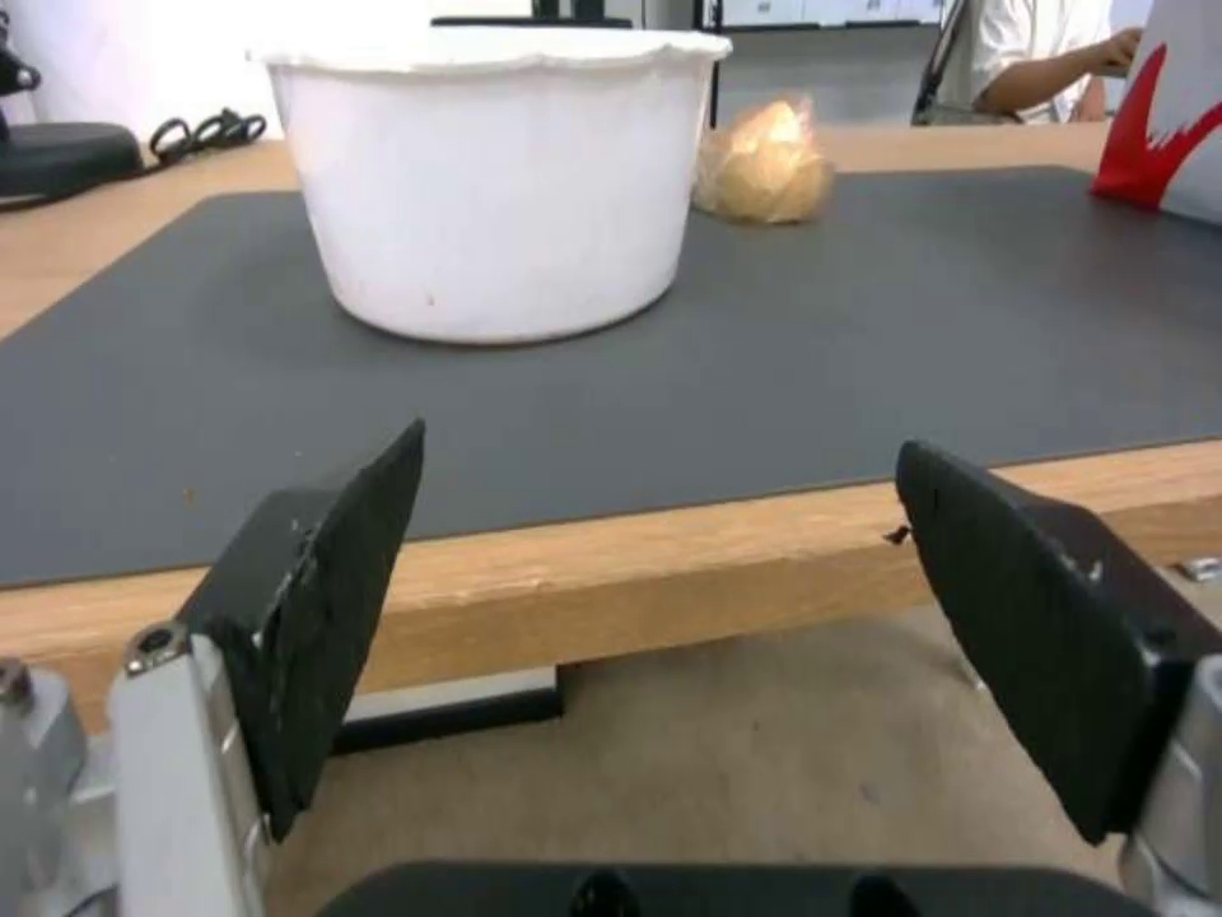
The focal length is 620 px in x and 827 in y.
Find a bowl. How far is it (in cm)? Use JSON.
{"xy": [497, 177], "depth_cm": 24.8}
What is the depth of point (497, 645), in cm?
18.5
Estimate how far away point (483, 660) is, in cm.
18.6
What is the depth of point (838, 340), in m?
0.302
